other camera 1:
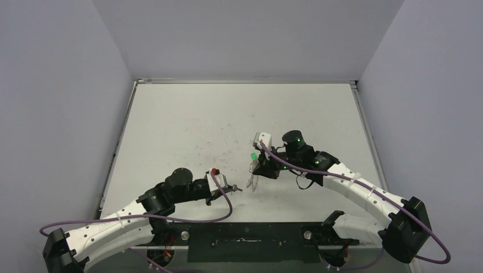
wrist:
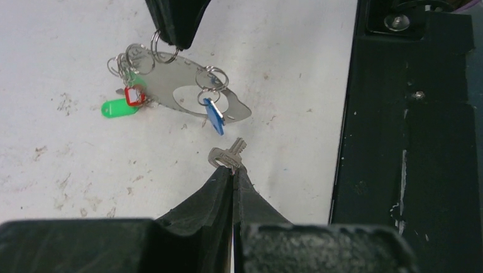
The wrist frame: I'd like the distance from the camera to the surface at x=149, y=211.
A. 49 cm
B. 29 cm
B
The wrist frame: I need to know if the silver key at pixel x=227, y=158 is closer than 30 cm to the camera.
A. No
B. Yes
B
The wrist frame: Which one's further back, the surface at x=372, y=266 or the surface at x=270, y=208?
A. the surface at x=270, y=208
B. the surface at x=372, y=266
A
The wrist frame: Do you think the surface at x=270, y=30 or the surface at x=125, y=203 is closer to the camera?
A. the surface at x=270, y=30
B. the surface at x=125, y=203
B
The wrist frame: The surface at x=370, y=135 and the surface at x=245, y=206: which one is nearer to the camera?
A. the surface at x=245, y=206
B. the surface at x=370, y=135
A
